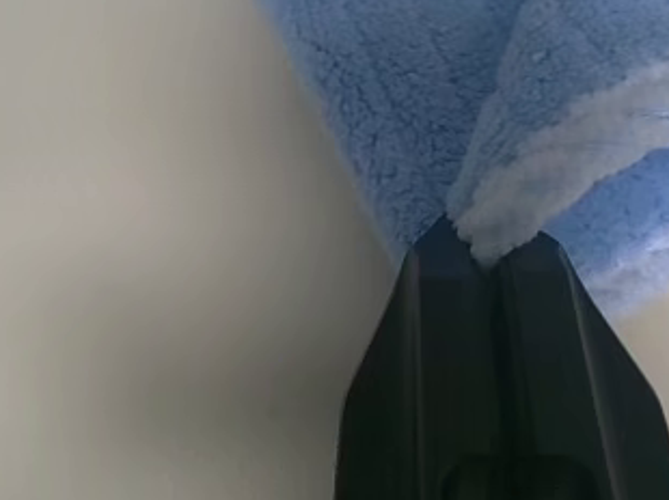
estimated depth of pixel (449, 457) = 3.2 inches
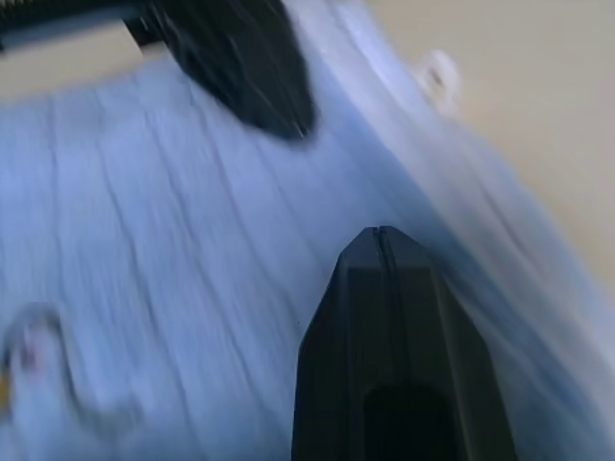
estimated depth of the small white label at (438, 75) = 7.6 inches
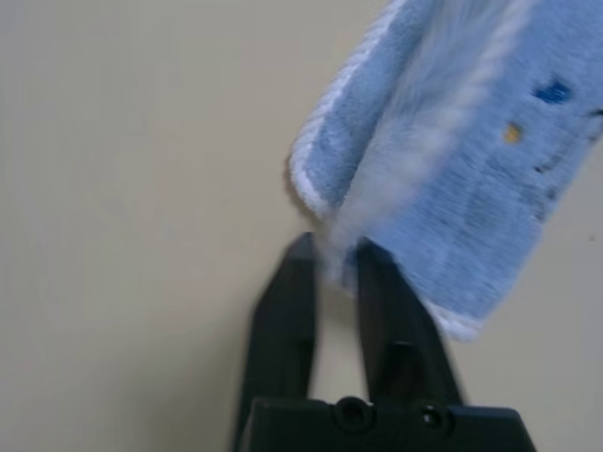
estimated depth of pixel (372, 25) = 6.3 inches
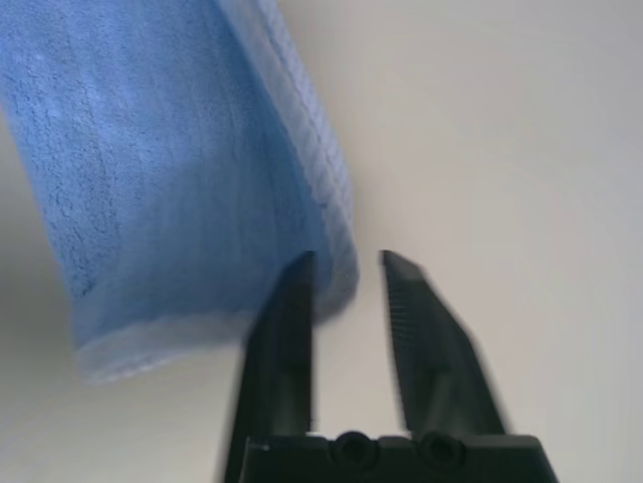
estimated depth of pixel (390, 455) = 2.4 inches
